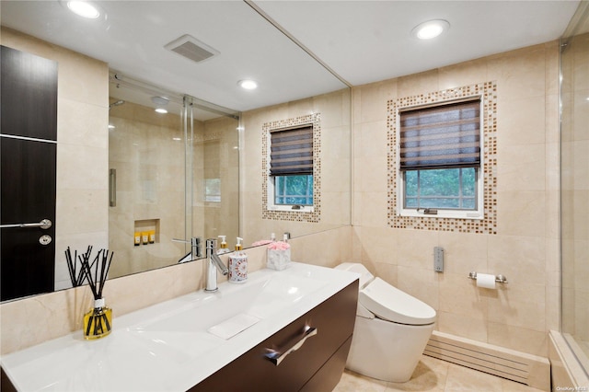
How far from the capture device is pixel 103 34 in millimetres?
986

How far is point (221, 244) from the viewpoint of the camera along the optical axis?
144cm

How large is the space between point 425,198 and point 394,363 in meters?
1.24

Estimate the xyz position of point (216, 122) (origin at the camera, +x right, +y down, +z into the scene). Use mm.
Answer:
(-398, -375, 1456)

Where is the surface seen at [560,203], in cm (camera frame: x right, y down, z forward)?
(167, 5, 178)

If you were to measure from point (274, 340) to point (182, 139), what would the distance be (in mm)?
914

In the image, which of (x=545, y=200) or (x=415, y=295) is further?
(x=415, y=295)

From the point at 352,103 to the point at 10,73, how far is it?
7.47 feet

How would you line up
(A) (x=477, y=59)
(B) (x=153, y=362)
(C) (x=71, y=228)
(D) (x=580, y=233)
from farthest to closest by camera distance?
(A) (x=477, y=59), (D) (x=580, y=233), (C) (x=71, y=228), (B) (x=153, y=362)

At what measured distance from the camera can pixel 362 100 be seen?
8.23 ft

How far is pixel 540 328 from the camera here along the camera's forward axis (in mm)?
1849

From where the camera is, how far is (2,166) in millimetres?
752

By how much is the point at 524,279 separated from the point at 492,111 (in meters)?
1.15

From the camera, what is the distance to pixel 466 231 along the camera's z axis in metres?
2.07

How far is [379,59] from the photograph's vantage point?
2.05m

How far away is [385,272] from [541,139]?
142 centimetres

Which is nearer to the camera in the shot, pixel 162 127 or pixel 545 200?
pixel 162 127

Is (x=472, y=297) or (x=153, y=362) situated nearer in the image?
(x=153, y=362)

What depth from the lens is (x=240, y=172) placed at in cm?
159

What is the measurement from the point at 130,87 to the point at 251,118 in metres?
0.71

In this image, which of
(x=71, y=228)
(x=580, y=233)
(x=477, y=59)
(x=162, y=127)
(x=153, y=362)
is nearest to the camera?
(x=153, y=362)

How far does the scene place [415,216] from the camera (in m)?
2.25

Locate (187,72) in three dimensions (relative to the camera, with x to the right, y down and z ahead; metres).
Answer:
(-0.49, -0.57, 1.30)
